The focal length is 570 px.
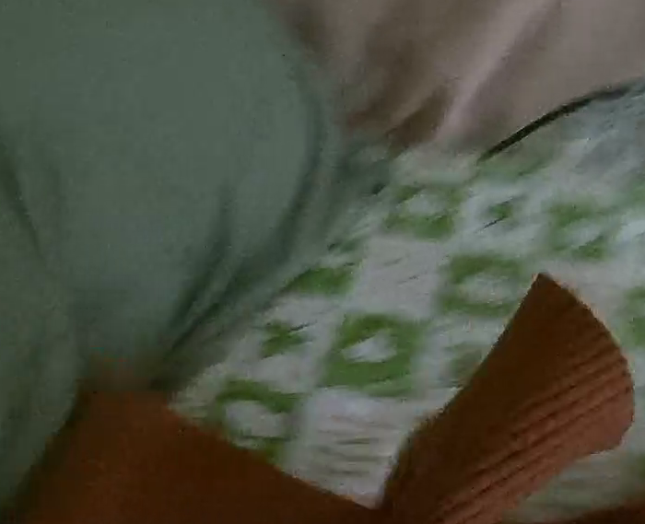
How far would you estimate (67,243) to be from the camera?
17.7cm

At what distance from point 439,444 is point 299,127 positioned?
199mm

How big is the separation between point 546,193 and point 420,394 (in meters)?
0.15

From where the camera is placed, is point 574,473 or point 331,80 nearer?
point 574,473

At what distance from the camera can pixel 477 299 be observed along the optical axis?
0.815 feet

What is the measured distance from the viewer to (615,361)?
11.2cm

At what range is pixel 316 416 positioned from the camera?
214mm

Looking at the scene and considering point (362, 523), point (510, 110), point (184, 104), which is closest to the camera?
point (362, 523)

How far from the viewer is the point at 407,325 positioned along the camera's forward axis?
24.3 cm

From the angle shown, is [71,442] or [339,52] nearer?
[71,442]

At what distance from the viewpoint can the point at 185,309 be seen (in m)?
0.22

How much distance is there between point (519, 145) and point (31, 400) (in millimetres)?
279

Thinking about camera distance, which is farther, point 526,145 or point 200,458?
point 526,145

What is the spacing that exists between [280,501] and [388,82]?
0.25 meters

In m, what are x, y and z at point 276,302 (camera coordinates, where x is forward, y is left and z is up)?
(0.258, 0.021, -0.018)

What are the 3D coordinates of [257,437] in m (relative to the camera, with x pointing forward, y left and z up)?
(0.211, 0.026, -0.066)

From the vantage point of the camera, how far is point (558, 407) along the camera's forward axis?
0.11 meters

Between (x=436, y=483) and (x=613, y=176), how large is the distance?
0.26m

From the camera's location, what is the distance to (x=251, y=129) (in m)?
0.26

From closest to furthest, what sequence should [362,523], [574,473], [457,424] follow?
[457,424] < [362,523] < [574,473]

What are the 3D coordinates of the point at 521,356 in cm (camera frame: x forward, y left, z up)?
(12.5, -4.6, -2.1)

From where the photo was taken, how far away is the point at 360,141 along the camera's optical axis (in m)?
0.32

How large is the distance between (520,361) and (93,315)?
13.6 cm
